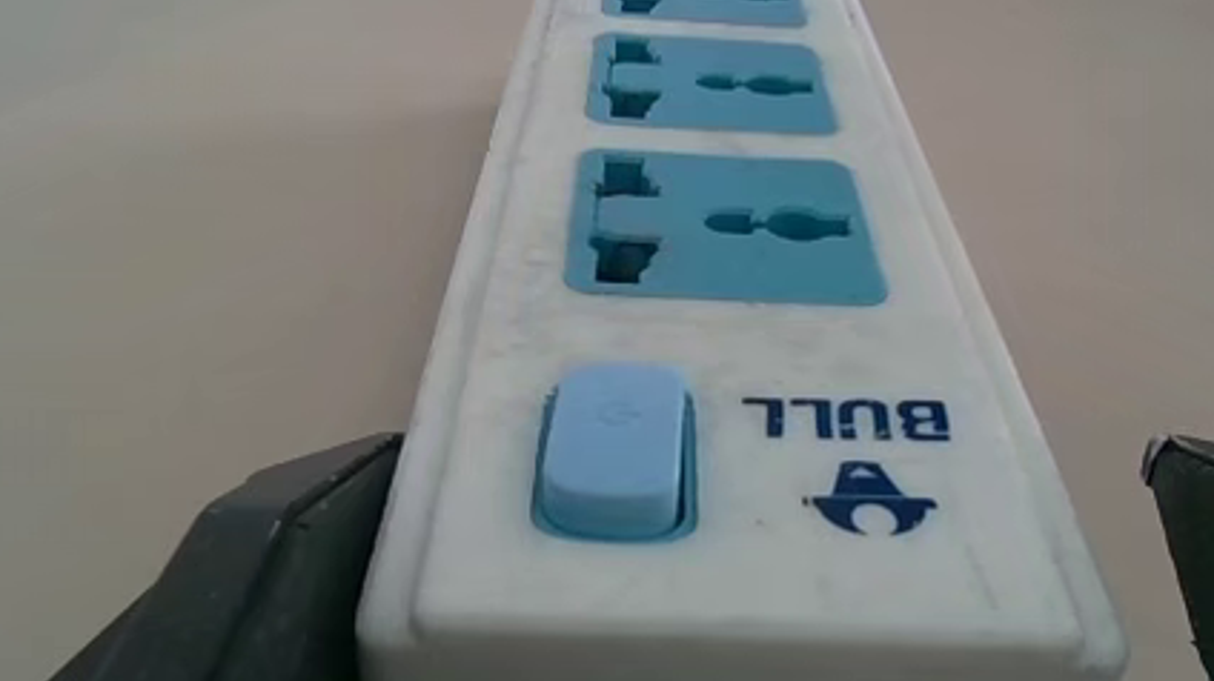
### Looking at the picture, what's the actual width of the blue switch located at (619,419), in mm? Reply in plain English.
It's about 11mm across.

